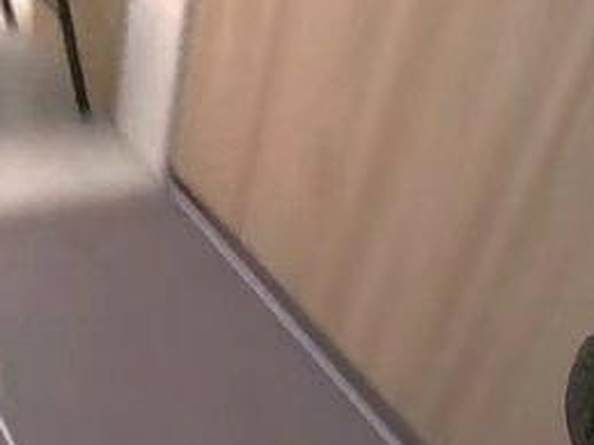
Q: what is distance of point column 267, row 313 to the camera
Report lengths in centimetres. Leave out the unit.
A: 124.4
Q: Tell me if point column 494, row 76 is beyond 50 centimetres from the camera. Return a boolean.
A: True
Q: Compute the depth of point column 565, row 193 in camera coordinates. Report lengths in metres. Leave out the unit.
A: 0.904
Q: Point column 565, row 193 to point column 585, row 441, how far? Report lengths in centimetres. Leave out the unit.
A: 83.0
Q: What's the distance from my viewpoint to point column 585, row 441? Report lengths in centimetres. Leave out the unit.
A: 10.4
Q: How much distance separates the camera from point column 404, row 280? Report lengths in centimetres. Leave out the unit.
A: 110.7
